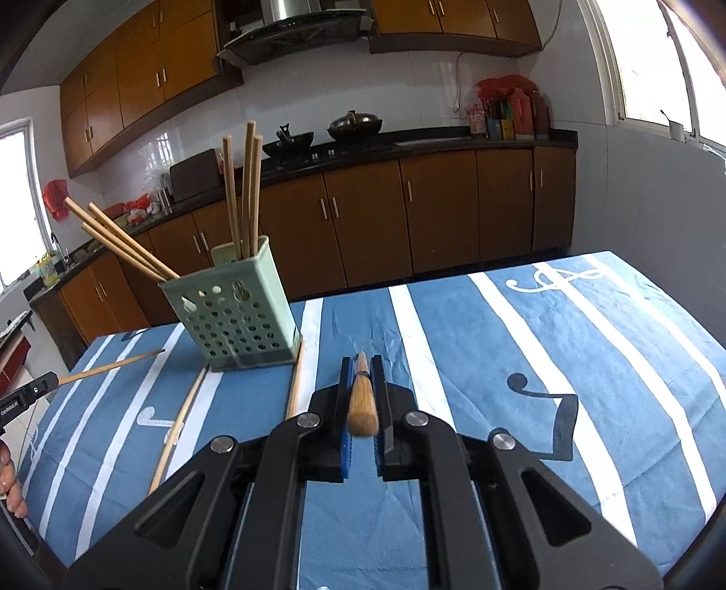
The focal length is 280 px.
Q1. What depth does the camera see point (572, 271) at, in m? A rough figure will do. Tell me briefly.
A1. Along the camera's viewing axis, point (572, 271) is 0.4 m out.

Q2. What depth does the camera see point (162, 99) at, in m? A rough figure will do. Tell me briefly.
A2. Along the camera's viewing axis, point (162, 99) is 1.1 m out.

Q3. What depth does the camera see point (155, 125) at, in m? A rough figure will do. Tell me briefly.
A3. Along the camera's viewing axis, point (155, 125) is 1.4 m out.

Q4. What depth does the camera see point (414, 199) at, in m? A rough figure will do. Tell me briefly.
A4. Along the camera's viewing axis, point (414, 199) is 1.4 m out.

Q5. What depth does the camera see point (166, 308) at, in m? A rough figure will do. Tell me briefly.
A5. Along the camera's viewing axis, point (166, 308) is 1.6 m out.

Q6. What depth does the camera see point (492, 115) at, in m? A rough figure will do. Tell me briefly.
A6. Along the camera's viewing axis, point (492, 115) is 1.5 m out.

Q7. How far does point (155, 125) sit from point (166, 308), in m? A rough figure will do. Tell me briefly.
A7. Straight-line distance, point (166, 308) to point (155, 125): 1.4 m.

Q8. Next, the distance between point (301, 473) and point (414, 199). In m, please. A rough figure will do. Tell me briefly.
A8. The 3D distance between point (301, 473) and point (414, 199) comes to 1.4 m.

